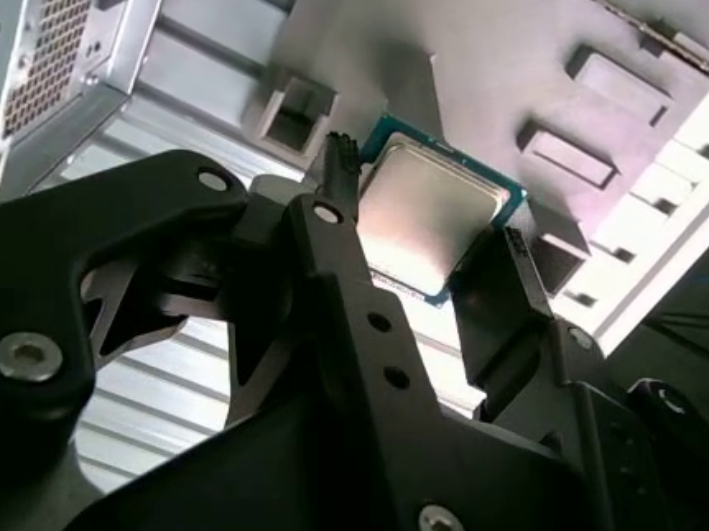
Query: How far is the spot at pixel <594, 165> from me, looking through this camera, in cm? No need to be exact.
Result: 36
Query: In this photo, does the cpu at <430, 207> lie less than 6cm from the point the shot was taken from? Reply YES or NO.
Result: NO
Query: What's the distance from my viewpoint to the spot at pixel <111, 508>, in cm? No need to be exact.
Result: 6
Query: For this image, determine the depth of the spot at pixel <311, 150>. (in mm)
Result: 334
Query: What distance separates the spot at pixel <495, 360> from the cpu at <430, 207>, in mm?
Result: 36
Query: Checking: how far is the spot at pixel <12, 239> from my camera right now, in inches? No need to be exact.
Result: 3
